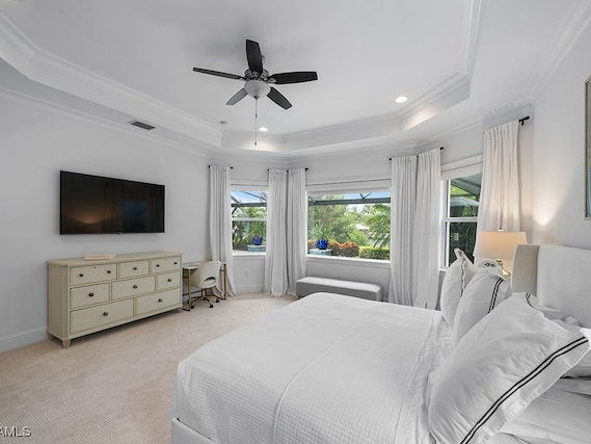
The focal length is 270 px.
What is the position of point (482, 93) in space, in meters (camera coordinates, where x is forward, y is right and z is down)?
(2.66, 1.79, -1.24)

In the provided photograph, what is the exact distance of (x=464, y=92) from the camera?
2.82 m

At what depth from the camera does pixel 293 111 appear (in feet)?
12.1

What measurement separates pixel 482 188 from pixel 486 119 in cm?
78

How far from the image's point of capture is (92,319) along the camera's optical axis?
2959 millimetres

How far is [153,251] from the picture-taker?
159 inches

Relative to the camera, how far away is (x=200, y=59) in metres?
2.53

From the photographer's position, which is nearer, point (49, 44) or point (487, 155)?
point (49, 44)

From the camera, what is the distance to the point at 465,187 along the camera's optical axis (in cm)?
367

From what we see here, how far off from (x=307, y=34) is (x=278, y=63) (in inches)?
18.6

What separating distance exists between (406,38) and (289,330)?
2428 mm

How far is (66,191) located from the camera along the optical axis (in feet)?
10.1

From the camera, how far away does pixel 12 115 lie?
2.72m

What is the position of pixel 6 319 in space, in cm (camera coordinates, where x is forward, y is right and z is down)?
(270, -291, 98)

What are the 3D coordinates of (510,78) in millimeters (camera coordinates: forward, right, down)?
(2402, 1853, -1238)

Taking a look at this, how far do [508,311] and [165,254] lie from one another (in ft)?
12.3

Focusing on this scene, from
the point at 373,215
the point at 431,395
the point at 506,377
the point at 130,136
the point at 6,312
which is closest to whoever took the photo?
the point at 506,377

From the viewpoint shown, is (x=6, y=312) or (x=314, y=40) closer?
(x=314, y=40)

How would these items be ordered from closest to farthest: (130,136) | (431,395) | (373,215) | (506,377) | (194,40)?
(506,377) < (431,395) < (194,40) < (130,136) < (373,215)

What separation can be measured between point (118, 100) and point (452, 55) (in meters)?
3.44

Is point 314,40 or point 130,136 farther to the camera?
point 130,136

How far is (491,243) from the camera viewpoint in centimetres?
253

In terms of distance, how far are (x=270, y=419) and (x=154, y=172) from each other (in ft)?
12.7
